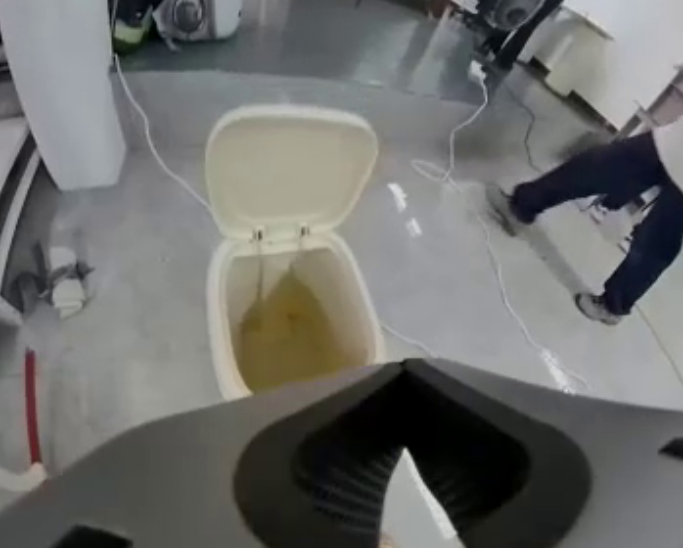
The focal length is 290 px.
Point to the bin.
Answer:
(286, 319)

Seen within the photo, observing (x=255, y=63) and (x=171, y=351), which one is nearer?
(x=171, y=351)

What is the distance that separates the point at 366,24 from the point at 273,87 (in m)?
0.995

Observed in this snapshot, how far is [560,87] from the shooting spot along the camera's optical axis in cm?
181.0

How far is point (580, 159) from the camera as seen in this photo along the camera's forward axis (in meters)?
0.846

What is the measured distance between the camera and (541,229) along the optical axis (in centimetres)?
117.4

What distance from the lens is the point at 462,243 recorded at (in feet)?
3.329

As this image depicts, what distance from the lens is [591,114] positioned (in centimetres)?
186.2

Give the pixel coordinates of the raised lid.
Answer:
[294, 165]

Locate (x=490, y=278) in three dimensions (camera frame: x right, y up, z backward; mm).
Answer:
(520, -31, -960)

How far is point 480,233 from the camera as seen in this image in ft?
3.489

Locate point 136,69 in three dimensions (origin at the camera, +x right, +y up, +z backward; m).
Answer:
(-0.610, 0.536, -0.643)

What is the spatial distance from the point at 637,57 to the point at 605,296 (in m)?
2.363

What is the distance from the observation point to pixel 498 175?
1310mm

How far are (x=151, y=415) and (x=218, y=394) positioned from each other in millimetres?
149

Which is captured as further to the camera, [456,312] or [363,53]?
[363,53]

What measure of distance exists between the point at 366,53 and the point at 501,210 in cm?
91.6

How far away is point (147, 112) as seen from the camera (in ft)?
2.488
